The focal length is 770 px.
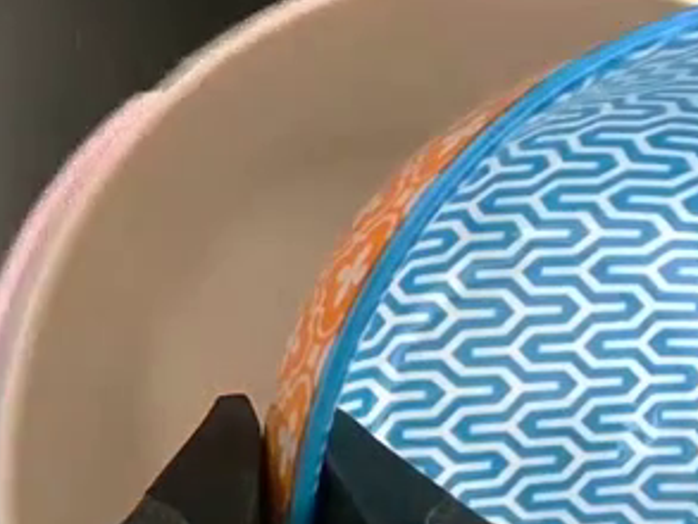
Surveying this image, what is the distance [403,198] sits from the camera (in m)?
0.101

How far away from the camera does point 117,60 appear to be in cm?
22.5

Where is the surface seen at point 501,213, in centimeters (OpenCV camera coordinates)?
(2.3, -0.7, 12.7)

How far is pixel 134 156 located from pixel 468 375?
0.219 feet

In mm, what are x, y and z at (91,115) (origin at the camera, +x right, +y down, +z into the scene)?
(-76, -44, 222)

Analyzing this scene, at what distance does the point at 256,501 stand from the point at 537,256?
0.241 ft

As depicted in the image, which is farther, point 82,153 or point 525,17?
point 82,153

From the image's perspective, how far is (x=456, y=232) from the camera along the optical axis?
124mm

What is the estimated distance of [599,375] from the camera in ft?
0.456

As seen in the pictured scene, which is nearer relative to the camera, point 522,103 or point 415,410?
point 522,103

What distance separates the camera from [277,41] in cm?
14.2

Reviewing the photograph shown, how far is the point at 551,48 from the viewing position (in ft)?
0.557

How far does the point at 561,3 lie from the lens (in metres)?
0.161

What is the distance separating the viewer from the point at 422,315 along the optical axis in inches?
4.87

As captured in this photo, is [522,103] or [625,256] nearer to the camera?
[522,103]

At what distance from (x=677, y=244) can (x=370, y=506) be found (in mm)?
90

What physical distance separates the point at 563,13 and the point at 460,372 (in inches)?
3.09

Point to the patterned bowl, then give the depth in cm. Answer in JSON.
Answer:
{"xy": [584, 322], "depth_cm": 13.7}
